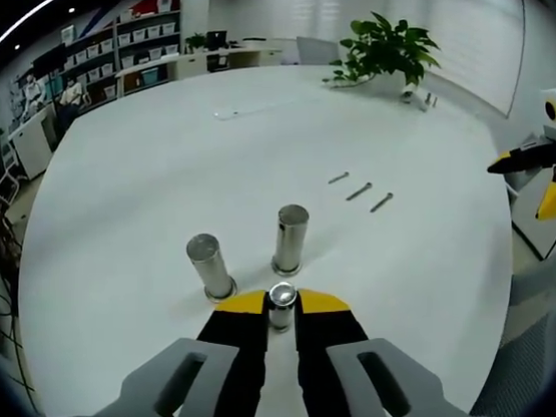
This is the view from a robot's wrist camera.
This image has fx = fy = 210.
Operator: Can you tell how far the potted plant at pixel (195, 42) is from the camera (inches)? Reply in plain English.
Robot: Depth: 93.5 inches.
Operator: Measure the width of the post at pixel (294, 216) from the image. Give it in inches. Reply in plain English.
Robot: 0.7 inches, roughly.
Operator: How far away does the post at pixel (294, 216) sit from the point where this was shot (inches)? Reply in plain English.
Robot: Close to 5.4 inches.
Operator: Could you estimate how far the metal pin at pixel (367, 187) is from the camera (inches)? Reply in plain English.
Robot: The metal pin at pixel (367, 187) sits about 10.4 inches away.
